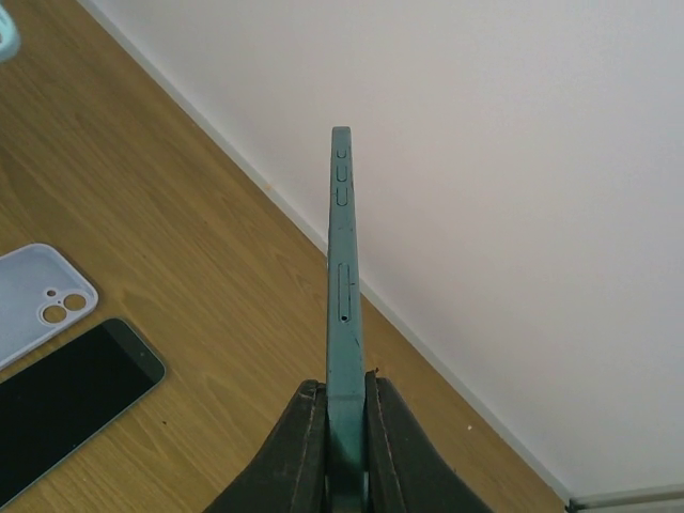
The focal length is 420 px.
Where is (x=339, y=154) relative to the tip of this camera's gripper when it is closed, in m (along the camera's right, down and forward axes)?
(-0.002, -0.070, 0.055)

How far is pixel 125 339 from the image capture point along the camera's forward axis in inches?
13.83

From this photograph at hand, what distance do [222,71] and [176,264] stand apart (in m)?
0.26

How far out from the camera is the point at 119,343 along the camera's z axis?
347 mm

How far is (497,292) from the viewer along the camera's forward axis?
0.49 meters

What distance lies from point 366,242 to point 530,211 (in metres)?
0.20

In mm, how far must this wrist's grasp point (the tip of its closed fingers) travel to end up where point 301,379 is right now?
354

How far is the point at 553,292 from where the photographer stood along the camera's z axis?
459 mm

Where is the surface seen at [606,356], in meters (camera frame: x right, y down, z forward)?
(0.296, 0.111, 0.467)

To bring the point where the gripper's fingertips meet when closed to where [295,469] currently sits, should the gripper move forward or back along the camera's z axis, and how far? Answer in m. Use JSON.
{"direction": "back", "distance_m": 0.038}

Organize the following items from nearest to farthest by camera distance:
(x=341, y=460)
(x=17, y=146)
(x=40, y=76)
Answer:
(x=341, y=460) < (x=17, y=146) < (x=40, y=76)

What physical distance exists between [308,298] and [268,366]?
0.335 feet

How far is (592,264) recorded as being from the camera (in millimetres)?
424

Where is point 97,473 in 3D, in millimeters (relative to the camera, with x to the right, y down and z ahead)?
(-179, 157, 301)

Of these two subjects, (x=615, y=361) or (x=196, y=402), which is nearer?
(x=196, y=402)

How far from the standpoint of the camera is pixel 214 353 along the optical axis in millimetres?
397

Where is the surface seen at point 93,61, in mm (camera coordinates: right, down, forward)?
(-304, -239, 502)

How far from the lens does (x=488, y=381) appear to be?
22.23 inches

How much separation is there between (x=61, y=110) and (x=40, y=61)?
0.07 m

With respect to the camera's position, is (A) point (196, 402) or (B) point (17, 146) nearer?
(A) point (196, 402)

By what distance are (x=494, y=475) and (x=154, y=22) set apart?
717 millimetres

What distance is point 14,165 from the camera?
0.38 metres

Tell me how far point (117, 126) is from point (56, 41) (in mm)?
134

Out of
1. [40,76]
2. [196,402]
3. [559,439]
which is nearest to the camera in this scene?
[196,402]

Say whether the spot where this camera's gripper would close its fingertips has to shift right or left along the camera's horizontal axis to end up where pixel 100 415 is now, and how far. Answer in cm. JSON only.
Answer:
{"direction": "left", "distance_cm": 18.4}

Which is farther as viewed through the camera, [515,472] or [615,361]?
[515,472]

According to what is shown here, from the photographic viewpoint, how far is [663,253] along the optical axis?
389 mm
